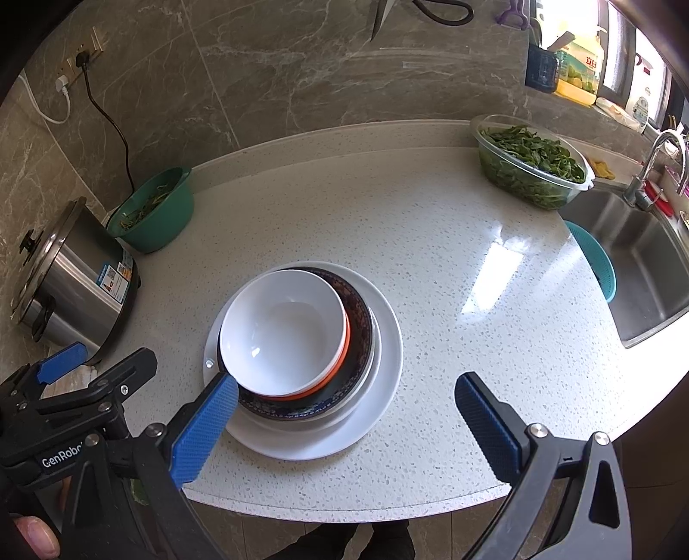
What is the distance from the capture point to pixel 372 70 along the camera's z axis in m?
0.288

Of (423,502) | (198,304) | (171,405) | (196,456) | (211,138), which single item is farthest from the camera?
(211,138)

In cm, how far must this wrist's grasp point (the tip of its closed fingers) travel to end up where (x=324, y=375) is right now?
4.9

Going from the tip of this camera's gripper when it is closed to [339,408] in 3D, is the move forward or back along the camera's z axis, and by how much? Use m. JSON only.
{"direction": "forward", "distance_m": 0.068}

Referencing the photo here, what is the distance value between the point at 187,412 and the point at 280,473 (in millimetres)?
186

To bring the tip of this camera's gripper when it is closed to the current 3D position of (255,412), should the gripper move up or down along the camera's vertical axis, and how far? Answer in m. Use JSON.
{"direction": "down", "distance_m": 0.053}

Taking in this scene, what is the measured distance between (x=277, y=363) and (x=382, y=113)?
0.406 metres

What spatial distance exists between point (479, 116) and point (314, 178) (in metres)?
0.320

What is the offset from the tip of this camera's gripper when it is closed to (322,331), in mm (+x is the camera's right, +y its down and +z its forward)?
(-19, -10, 76)

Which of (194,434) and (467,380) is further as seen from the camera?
(467,380)

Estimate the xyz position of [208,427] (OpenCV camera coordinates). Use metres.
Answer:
(-0.050, 0.048, 0.078)

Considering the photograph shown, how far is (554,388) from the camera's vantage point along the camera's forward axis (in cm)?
20.1

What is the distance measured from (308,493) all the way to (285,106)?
0.521 meters

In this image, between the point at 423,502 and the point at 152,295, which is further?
the point at 152,295

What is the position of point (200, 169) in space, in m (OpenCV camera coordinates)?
(-0.297, -0.260, 0.439)

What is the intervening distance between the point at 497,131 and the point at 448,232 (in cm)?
25.8

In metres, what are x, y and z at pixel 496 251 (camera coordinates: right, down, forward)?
(0.192, -0.057, 0.293)

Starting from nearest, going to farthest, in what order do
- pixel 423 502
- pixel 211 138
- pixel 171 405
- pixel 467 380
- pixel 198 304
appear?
pixel 467 380 < pixel 423 502 < pixel 171 405 < pixel 198 304 < pixel 211 138

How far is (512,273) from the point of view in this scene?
27.5 cm

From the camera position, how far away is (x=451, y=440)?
0.202 meters

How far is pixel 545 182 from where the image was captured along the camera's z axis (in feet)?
0.859

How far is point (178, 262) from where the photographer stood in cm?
37.6

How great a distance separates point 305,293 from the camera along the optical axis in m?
0.214

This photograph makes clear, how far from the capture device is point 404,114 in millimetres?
358

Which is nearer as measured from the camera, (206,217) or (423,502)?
(423,502)

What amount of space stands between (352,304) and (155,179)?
0.526m

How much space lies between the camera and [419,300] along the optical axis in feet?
0.920
